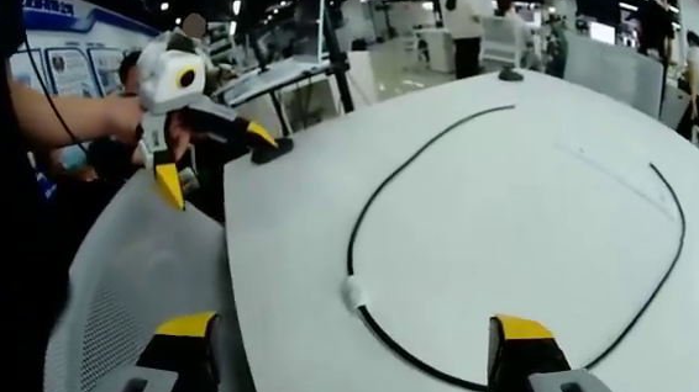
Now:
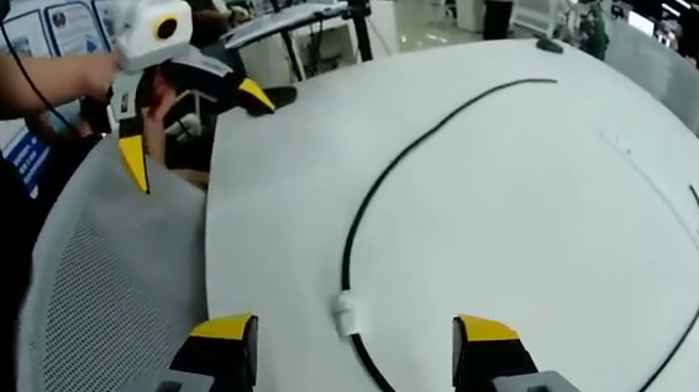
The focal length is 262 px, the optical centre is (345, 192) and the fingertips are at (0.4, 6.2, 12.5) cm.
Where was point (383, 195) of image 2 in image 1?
[375, 211]
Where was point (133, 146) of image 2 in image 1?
[170, 171]
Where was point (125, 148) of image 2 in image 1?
[163, 173]
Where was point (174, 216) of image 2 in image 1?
[198, 244]
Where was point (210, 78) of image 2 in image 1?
[221, 122]
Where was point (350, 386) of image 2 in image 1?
[360, 348]
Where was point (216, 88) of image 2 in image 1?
[227, 130]
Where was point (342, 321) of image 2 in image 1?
[351, 297]
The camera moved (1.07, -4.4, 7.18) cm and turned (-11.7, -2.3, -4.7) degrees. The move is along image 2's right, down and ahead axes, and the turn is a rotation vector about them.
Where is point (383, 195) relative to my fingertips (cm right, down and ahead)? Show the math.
In image 1: (375, 211)
Lens distortion: small
Without the rotation = (375, 211) rotated by (11.7, 2.3, 4.7) degrees = (386, 160)
Parallax in y = 160 - 195 = -35 px
Pixels from centre = 160 - 192 = -32 px
Depth = (focal length * move down - pixels from centre * move ahead) / parallax = (262 * (-4.4) - (-32) * 7.18) / (-35) = (-1152.8 - (-229.76)) / (-35) = -923.04 / (-35) = 26.4 cm
Right of the camera = (x - centre x) * depth / focal length = (383 - 345) * 26.4 / 262 = 3.8 cm
Down from the camera = (y - centre y) * depth / focal length = (195 - 192) * 26.4 / 262 = 0.3 cm
Offset = (right, down, depth) - fingertips = (3.8, 0.3, 26.4) - (0.4, 6.2, 12.5) = (3.4, -5.9, 13.9) cm
Between the fingers? no
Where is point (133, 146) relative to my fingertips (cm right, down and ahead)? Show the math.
In image 1: (170, 171)
Lens distortion: too large to triangulate
Depth: about 15.1 cm
Right of the camera: about -16.3 cm
Down from the camera: about -3.6 cm
Offset = (right, down, depth) - fingertips = (-16.3, -3.6, 15.1) - (0.4, 6.2, 12.5) = (-16.7, -9.8, 2.6) cm
Between the fingers? no
